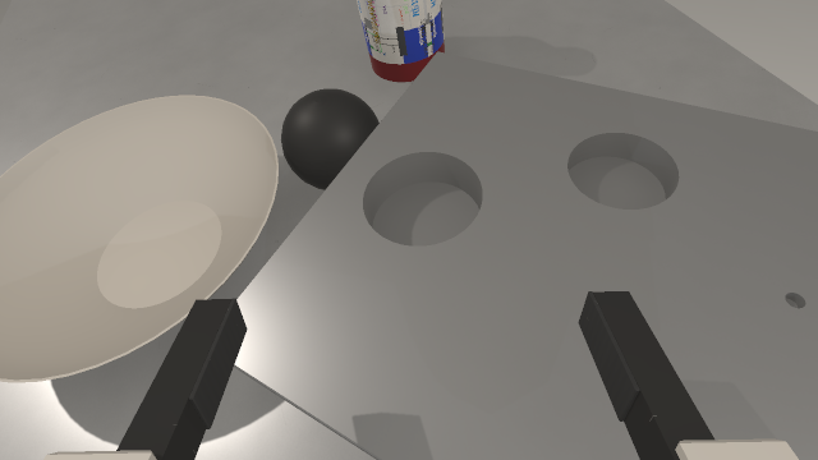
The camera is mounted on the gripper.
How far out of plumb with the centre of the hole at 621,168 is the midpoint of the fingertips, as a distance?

114 mm

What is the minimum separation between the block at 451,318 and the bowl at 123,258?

15 mm

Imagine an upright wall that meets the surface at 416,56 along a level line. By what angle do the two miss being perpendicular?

89 deg

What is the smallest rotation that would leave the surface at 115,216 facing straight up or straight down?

35 deg

